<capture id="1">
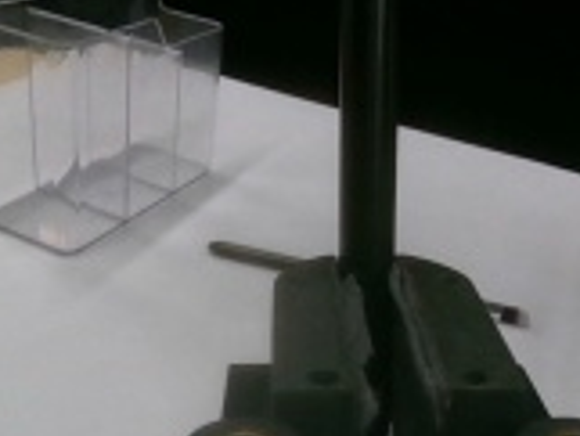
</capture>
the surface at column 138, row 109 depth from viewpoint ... 374 millimetres
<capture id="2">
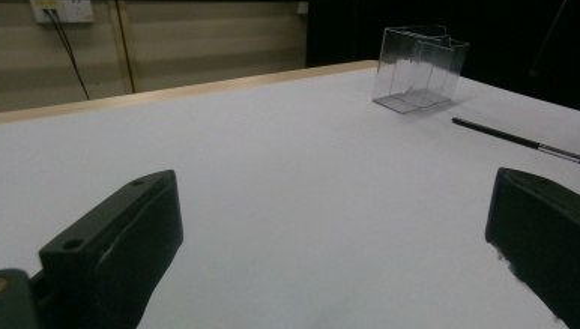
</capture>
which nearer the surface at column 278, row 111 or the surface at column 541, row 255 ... The surface at column 541, row 255
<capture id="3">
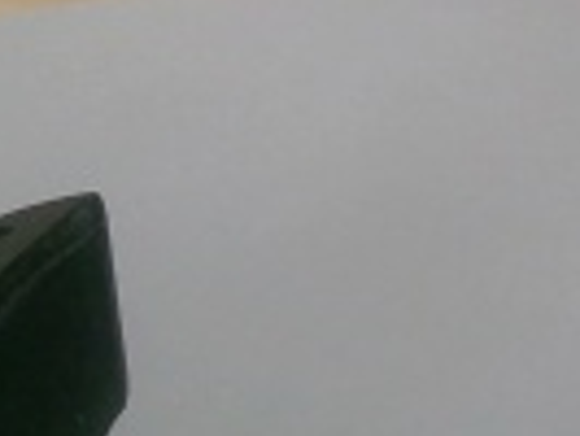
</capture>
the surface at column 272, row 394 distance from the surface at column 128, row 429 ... 33 millimetres
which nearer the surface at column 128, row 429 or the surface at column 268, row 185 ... The surface at column 128, row 429
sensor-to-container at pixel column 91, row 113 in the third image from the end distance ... 345 millimetres
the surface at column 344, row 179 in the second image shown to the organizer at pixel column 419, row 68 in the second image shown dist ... 213 millimetres
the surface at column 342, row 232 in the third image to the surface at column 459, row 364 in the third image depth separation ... 51 millimetres
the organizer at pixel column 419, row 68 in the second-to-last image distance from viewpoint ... 408 millimetres
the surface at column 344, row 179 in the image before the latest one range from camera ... 293 millimetres
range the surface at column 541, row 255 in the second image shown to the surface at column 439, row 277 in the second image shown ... 146 millimetres
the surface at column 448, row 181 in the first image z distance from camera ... 487 millimetres
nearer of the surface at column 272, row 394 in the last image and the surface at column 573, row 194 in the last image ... The surface at column 272, row 394 in the last image
